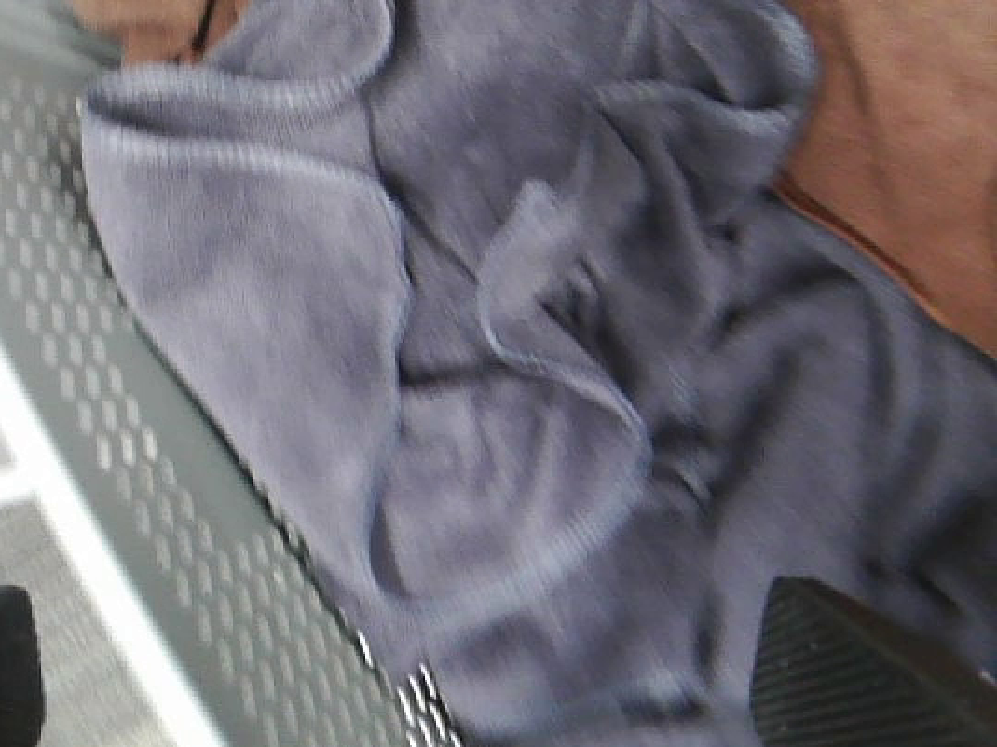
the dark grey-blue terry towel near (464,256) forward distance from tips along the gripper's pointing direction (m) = 0.193
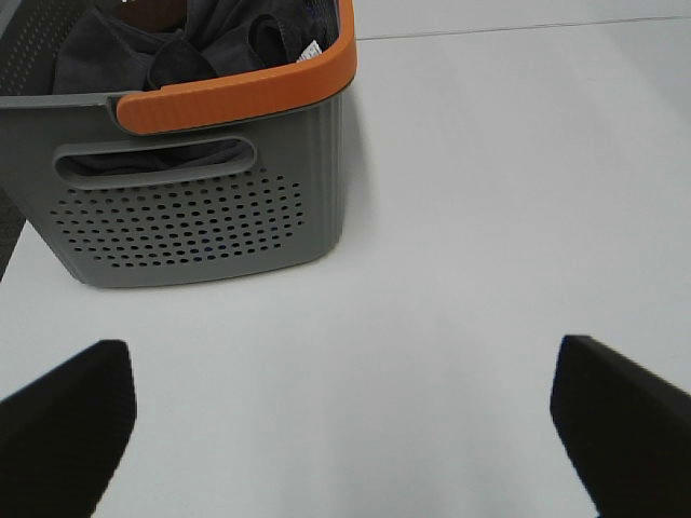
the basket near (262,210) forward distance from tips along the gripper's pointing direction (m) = 0.267
